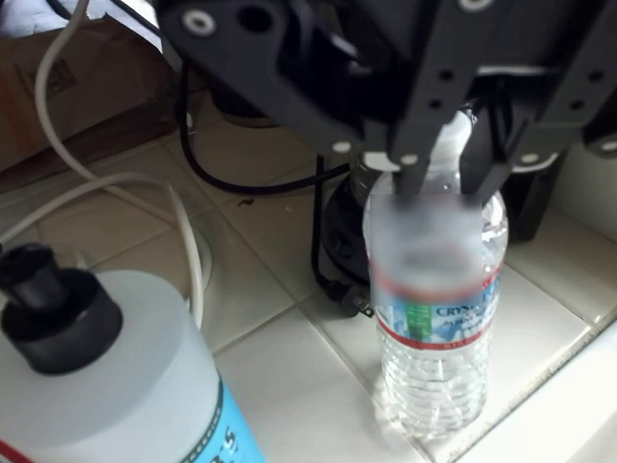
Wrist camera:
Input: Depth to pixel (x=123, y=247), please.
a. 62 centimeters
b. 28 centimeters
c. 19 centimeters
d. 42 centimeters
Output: d
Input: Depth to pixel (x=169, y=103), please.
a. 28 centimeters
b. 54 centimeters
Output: b
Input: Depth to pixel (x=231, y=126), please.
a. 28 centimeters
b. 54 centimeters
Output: b
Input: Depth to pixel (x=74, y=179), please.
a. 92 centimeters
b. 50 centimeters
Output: b
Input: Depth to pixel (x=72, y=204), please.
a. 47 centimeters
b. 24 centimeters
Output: a
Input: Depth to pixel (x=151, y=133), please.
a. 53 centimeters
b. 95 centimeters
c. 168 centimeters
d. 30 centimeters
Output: a
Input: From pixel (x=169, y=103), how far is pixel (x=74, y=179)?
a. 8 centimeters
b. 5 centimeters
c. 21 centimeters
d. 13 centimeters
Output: d
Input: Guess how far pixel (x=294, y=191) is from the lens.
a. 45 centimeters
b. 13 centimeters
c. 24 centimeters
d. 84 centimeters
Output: a
